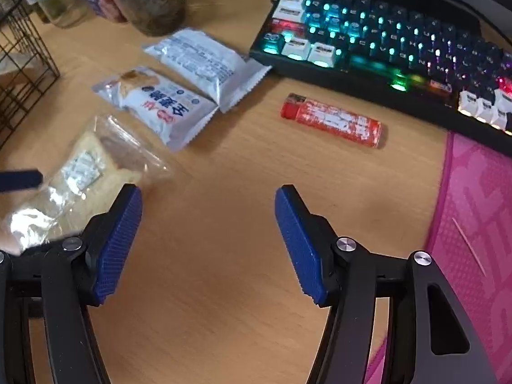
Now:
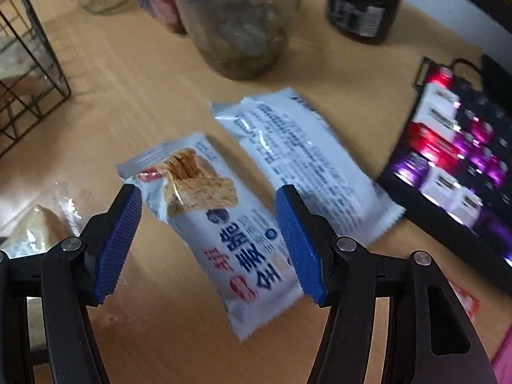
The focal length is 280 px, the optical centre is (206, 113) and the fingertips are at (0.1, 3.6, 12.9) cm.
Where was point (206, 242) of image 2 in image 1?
[141, 100]
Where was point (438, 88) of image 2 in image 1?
out of view
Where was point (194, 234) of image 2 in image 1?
[136, 99]
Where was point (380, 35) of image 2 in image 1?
out of view
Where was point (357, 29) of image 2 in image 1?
out of view
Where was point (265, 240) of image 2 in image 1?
[176, 94]
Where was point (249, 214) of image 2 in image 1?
[167, 86]
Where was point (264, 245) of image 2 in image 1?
[176, 96]
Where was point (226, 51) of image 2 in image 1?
[146, 17]
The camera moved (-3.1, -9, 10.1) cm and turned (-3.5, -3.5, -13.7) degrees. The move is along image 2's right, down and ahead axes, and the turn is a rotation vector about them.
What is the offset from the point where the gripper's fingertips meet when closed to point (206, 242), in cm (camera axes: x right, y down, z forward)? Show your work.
Same point in image 1: (141, 100)
Lens distortion: small
Without the rotation = (141, 100) rotated by (3.5, 3.5, 13.7) degrees = (165, 70)
Parallax in y = 70 − 242 = -172 px
Pixels from centre = 70 − 113 = -43 px
Depth = (focal length × move down − pixels from centre × move ahead) / parallax = (280 × (-9) − (-43) × 10.1) / (-172) = (-2520 − (-434.3)) / (-172) = -2085.7 / (-172) = 12.1 cm
Right of the camera ≈ 0.0 cm
Down from the camera ≈ 6.0 cm
From the fingertips = (right, down, depth) − fingertips = (0.0, 6.0, 12.1) − (0.1, 3.6, 12.9) = (-0.1, 2.4, -0.8) cm
Between the fingers? no
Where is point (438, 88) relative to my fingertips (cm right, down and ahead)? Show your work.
Same point in image 1: out of view, so can't triangulate
Estimated depth ≈ 13.8 cm
Right of the camera ≈ 15.5 cm
Down from the camera ≈ -1.7 cm
From the fingertips = (right, down, depth) − fingertips = (15.5, -1.7, 13.8) − (0.1, 3.6, 12.9) = (15.4, -5.3, 0.9) cm
Between the fingers? no
